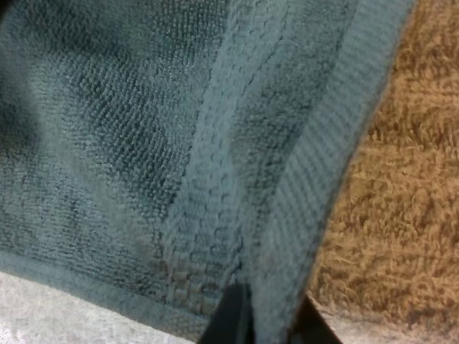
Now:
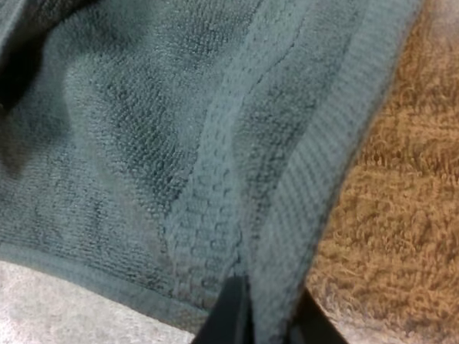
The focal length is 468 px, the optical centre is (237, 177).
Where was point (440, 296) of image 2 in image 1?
[446, 283]
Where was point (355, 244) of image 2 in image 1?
[349, 229]
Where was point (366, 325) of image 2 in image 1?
[364, 318]
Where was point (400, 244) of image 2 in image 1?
[399, 227]
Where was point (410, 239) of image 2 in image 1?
[410, 221]
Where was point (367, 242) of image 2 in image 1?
[363, 226]
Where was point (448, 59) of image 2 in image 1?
[450, 14]
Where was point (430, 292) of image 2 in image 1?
[434, 279]
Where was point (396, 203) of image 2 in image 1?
[394, 182]
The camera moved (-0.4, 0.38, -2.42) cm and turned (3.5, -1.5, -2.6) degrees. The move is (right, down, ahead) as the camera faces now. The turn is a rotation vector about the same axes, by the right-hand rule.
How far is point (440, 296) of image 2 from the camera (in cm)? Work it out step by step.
Same point in image 1: (446, 283)
Lens distortion: small
Corrected for the turn = (446, 283) rotated by (-3.5, 1.5, 2.6) degrees = (459, 325)
Shift in y = 325 - 296 = 29 px
Pixels from centre = 325 - 177 = 148 px
Depth = (focal length * move down - pixels from centre * move ahead) / shift = (468 * 0.38 - 148 * (-2.42)) / 29 = (177.84 - (-358.16)) / 29 = 536 / 29 = 18.5 cm
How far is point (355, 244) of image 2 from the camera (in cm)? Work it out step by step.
Same point in image 1: (349, 229)
Lens distortion: small
Corrected for the turn = (349, 229) rotated by (-3.5, 1.5, 2.6) degrees = (360, 264)
Shift in y = 264 - 244 = 20 px
Pixels from centre = 264 - 177 = 87 px
Depth = (focal length * move down - pixels from centre * move ahead) / shift = (468 * 0.38 - 87 * (-2.42)) / 20 = (177.84 - (-210.54)) / 20 = 388.38 / 20 = 19.4 cm
